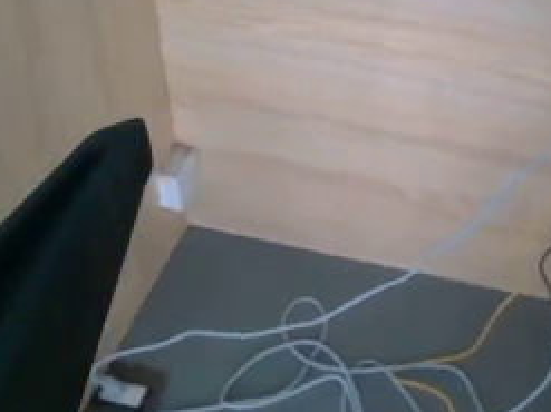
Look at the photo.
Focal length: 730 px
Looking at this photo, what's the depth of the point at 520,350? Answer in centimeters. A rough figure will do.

125 centimeters

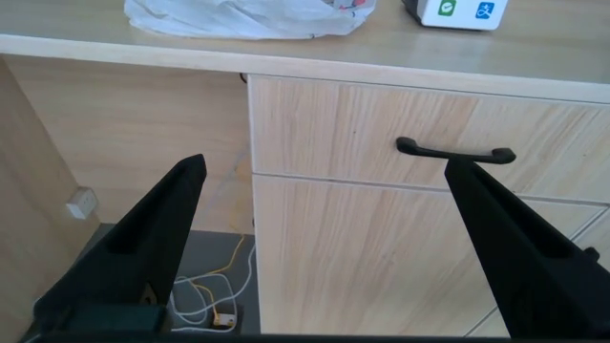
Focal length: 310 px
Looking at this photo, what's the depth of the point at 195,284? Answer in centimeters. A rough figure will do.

116 centimeters

